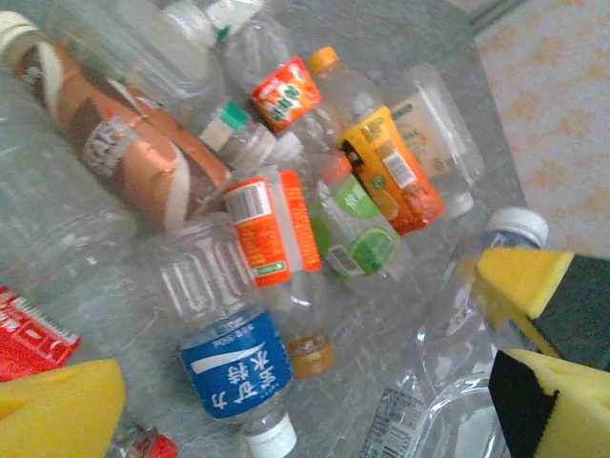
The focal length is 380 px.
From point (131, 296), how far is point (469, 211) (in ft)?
1.524

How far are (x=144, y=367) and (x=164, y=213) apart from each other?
0.102m

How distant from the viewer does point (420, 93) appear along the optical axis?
1.221ft

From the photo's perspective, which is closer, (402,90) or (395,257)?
(395,257)

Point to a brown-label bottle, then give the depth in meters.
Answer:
(124, 143), 0.218 meters

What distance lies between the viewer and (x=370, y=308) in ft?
1.224

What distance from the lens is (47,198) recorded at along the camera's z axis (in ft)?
0.585

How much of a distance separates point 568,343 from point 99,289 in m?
0.256

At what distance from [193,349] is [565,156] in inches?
27.95

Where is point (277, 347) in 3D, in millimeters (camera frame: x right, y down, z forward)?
(-14, 74, 236)

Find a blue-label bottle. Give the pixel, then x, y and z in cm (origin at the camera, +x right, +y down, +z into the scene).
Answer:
[233, 367], at (-3.8, 7.9, 21.6)

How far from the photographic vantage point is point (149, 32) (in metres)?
0.247

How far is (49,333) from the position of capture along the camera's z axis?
0.581 feet

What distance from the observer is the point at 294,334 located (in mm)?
275

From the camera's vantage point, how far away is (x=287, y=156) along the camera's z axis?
305 mm

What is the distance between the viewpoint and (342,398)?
1.071 ft

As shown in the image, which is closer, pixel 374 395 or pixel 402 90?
pixel 374 395

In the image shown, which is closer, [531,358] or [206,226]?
[531,358]

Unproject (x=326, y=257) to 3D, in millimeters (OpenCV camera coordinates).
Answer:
(23, 24, 332)
